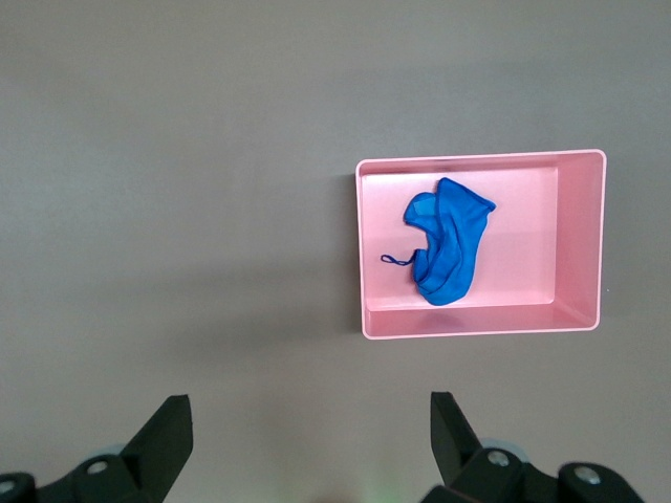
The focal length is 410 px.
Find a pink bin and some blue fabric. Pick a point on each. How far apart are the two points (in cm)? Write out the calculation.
Pink bin: at (537, 280), depth ≈ 64.1 cm
Blue fabric: at (453, 214), depth ≈ 60.3 cm
Gap across the image ≈ 17.6 cm
Depth gap = 64.1 − 60.3 = 3.8 cm
Distance = √(gap across the image² + depth gap²) = √(17.6² + 3.8²) = 18.0 cm
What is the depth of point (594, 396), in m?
0.666
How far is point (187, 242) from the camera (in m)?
0.646
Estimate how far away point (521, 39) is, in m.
0.591
